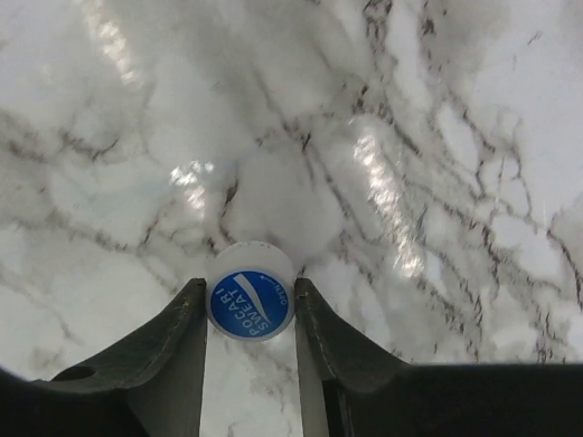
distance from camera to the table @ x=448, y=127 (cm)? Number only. 14.0
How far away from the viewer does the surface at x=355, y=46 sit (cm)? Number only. 13.1
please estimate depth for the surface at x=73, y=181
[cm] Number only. 14.5
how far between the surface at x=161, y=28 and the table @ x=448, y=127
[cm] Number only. 9.2
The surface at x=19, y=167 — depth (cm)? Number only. 14.3
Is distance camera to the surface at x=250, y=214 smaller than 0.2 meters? Yes
